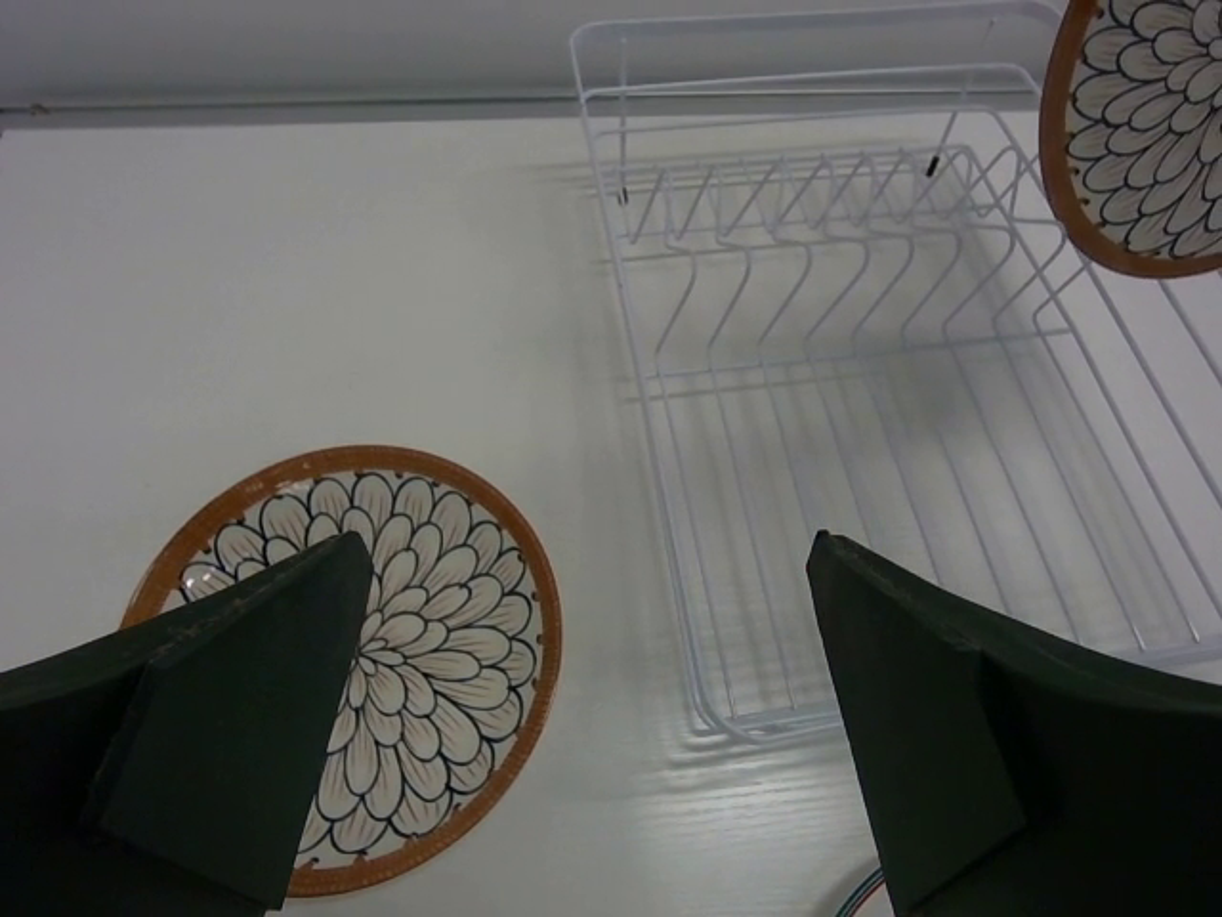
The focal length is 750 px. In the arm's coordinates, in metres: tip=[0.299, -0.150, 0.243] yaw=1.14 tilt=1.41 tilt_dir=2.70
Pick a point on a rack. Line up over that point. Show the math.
Rack: pixel (884, 358)
Spot straight below the gripper: (568, 755)
Gap right in the picture: about 0.195 m
Gap up in the picture: about 0.237 m
Picture right, in the arm's axes = (cos(yaw), sin(yaw)) = (cos(1.14), sin(1.14)) = (0.418, 0.909)
Picture up, in the arm's axes = (-sin(yaw), cos(yaw)) = (-0.909, 0.418)
Move = gap right * picture right + gap up * picture up = 0.195 * (0.418, 0.909) + 0.237 * (-0.909, 0.418) = (-0.134, 0.276) m
New position = tip + move = (0.299, -0.150) + (-0.134, 0.276) = (0.165, 0.126) m
Length of the move = sqrt((-0.134)^2 + 0.276^2) = 0.307 m
Lined up before the move (within 0.02 m)? 0.307 >= 0.02, so no
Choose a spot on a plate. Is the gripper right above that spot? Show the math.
Plate: pixel (455, 667)
Spot straight below the gripper: (568, 755)
Gap right in the picture: about -0.056 m
Gap up in the picture: about 0.039 m
Picture right, in the arm's axes = (cos(yaw), sin(yaw)) = (cos(1.14), sin(1.14)) = (0.418, 0.909)
Picture up, in the arm's axes = (-sin(yaw), cos(yaw)) = (-0.909, 0.418)
Move = gap right * picture right + gap up * picture up = -0.056 * (0.418, 0.909) + 0.039 * (-0.909, 0.418) = (-0.059, -0.035) m
New position = tip + move = (0.299, -0.150) + (-0.059, -0.035) = (0.240, -0.185) m
Length of the move = sqrt((-0.059)^2 + (-0.035)^2) = 0.069 m
Lined up (within 0.02 m)? 0.069 >= 0.02, so no
